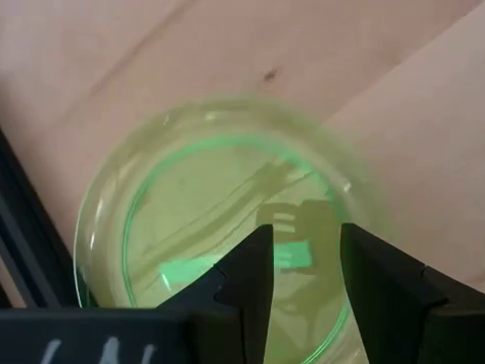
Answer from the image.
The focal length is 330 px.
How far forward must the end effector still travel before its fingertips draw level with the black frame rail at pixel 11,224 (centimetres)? 6.1 centimetres
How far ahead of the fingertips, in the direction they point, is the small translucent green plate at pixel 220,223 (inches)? 2.0 inches
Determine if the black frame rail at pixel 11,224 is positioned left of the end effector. yes
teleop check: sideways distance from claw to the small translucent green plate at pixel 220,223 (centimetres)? left 3.7 centimetres
